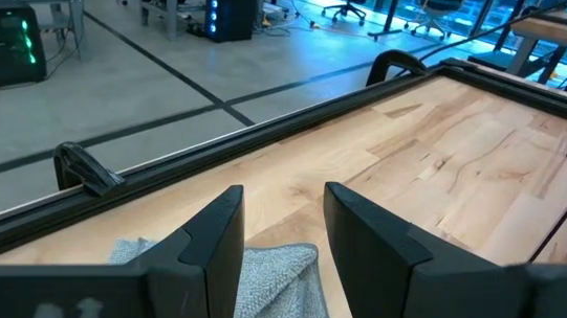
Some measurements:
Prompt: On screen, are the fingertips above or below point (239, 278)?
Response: above

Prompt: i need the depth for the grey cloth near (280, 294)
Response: 223mm

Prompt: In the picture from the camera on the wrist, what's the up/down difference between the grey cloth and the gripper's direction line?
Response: down: 117mm

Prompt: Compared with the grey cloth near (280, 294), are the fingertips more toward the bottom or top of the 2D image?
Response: top

